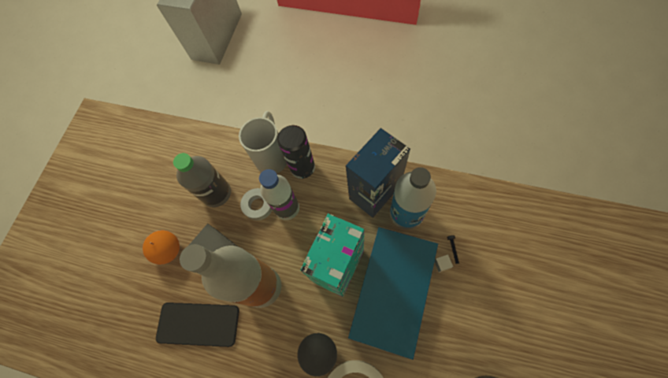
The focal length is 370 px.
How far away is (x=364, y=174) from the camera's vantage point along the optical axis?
1.912ft

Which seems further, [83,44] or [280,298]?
[83,44]

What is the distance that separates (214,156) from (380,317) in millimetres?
478

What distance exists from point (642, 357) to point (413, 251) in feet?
1.325

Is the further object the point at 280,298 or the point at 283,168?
the point at 283,168

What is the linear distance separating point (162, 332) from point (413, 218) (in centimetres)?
49.8

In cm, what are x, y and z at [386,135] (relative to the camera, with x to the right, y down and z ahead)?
(8.6, -8.7, 60.4)

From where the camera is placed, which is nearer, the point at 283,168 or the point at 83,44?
the point at 283,168

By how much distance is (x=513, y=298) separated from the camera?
25.80 inches

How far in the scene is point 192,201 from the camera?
2.520 feet

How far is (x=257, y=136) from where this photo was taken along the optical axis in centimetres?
75.1

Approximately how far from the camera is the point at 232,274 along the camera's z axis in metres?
0.483

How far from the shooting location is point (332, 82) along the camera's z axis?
5.805ft

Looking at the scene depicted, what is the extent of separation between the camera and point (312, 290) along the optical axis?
68.5cm

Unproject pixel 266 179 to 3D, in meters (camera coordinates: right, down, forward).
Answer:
(-0.109, -0.016, 0.598)

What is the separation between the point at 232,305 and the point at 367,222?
296mm

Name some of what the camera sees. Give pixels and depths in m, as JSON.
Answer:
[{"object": "ball", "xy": [317, 354], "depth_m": 0.585}, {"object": "box", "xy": [334, 254], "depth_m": 0.547}, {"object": "bottle", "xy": [412, 198], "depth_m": 0.581}]

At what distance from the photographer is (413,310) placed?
62.8 centimetres
